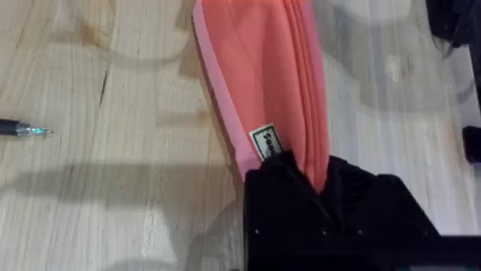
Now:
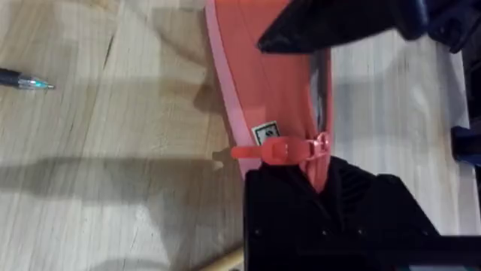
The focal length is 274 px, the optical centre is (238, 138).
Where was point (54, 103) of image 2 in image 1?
[53, 147]
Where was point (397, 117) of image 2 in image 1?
[404, 123]
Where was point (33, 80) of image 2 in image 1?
[31, 128]
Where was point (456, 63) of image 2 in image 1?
[464, 59]
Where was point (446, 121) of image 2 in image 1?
[456, 123]
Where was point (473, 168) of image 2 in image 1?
out of view
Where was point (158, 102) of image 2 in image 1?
[156, 134]
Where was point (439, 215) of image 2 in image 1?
[455, 222]
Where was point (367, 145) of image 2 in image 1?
[374, 156]
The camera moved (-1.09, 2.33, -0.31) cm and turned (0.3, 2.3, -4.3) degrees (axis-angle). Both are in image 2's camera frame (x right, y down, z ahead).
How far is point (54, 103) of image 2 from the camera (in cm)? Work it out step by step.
In image 1: (53, 147)
Lens distortion: small
Without the rotation = (53, 147) rotated by (-0.3, -2.3, 4.3) degrees = (36, 134)
Disparity in y = 134 - 103 = 31 px
Pixels from centre = 134 - 138 = -4 px
Depth = (focal length * move down - pixels from centre * move ahead) / disparity = (274 * 2.33 - (-4) * (-0.31)) / 31 = (638.42 - 1.24) / 31 = 637.18 / 31 = 20.6 cm
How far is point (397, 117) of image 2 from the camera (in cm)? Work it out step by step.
In image 1: (404, 123)
Lens distortion: small
Without the rotation = (404, 123) rotated by (-0.3, -2.3, 4.3) degrees = (390, 137)
Disparity in y = 137 - 117 = 20 px
Pixels from centre = 137 - 138 = -1 px
Depth = (focal length * move down - pixels from centre * move ahead) / disparity = (274 * 2.33 - (-1) * (-0.31)) / 20 = (638.42 - 0.31) / 20 = 638.11 / 20 = 31.9 cm
